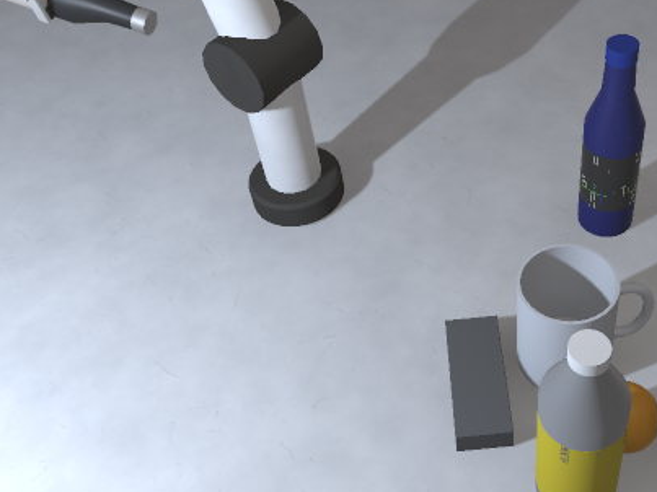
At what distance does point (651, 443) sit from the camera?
2.387 feet

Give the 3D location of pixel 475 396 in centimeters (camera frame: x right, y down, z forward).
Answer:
(13.1, 13.4, 76.1)

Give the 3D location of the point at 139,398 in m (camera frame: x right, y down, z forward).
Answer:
(-0.175, 0.143, 0.855)

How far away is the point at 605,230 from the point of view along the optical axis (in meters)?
0.881

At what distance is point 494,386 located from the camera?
0.764 meters

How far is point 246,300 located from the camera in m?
0.913

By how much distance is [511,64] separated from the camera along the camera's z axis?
111.2cm

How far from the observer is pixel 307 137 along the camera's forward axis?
92.0 cm

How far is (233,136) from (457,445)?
0.521m

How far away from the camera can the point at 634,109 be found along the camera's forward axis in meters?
0.776

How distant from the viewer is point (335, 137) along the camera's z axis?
41.92 inches

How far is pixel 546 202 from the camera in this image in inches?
36.83

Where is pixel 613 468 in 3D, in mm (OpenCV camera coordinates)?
(217, 170, 640)
